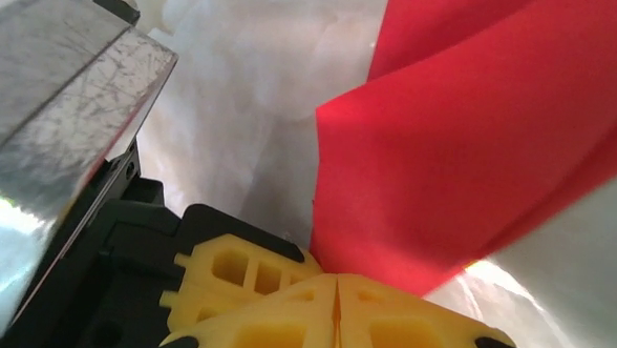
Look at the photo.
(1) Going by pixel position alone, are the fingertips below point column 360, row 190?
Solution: Yes.
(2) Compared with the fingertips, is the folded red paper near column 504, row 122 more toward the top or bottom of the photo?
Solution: The folded red paper near column 504, row 122 is closer to the top edge than the fingertips.
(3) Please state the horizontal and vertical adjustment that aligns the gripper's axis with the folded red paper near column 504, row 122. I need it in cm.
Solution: Shift 3.6 centimetres to the right and 3.6 centimetres up.
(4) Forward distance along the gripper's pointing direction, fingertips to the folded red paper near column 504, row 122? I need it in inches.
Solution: 0.6 inches forward.
